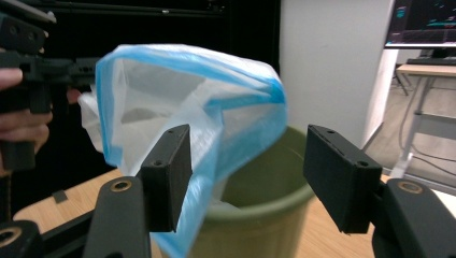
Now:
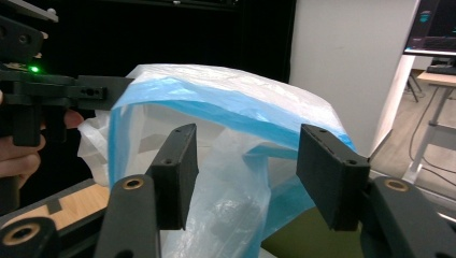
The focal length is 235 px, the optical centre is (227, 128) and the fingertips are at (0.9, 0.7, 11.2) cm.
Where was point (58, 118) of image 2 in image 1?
[61, 94]
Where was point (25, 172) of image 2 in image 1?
[39, 139]
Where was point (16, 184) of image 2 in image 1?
[32, 148]
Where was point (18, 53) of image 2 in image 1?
[27, 46]
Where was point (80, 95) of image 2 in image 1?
[78, 72]
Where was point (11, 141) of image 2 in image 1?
[28, 111]
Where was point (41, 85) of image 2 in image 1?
[49, 66]
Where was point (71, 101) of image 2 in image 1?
[72, 78]
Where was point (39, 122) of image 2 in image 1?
[48, 98]
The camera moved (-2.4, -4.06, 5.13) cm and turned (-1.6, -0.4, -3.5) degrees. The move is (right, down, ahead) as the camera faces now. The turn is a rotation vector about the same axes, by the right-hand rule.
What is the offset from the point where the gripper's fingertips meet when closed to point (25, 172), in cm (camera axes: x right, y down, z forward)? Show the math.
Match in image 1: (39, 139)
Lens distortion: small
With the camera's turn undone = (39, 139) rotated by (1.6, 0.4, 3.5) degrees = (42, 121)
Parallax in y = 121 − 172 = -51 px
Pixels from centre = 121 − 128 = -7 px
Depth = (focal length × move down − pixels from centre × move ahead) ÷ parallax = (235 × (-4.06) − (-7) × 5.13) ÷ (-51) = (-954.1 − (-35.91)) ÷ (-51) = -918.19 ÷ (-51) = 18.0 cm
Right of the camera ≈ -15.7 cm
Down from the camera ≈ 3.4 cm
From the fingertips = (right, down, depth) − fingertips = (-15.7, 3.4, 18.0) − (0.9, 0.7, 11.2) = (-16.6, 2.7, 6.8) cm
Would the fingertips close on that exact spot? no
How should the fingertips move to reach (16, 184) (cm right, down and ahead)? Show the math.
Match in image 1: (32, 148)
Lens distortion: small
With the camera's turn undone = (32, 148) rotated by (1.6, 0.4, 3.5) degrees = (34, 130)
Parallax in y = 130 − 184 = -54 px
Pixels from centre = 130 − 128 = 2 px
Depth = (focal length × move down − pixels from centre × move ahead) ÷ parallax = (235 × (-4.06) − 2 × 5.13) ÷ (-54) = (-954.1 − 10.26) ÷ (-54) = -964.36 ÷ (-54) = 17.9 cm
Right of the camera = (x − centre x) × depth ÷ focal length = (16 − 227) × 17.9 ÷ 235 = -16.1 cm
Down from the camera = (y − centre y) × depth ÷ focal length = (184 − 128) × 17.9 ÷ 235 = 4.3 cm
From the fingertips = (right, down, depth) − fingertips = (-16.1, 4.3, 17.9) − (0.9, 0.7, 11.2) = (-17.0, 3.6, 6.7) cm
Would the fingertips close on that exact spot? no
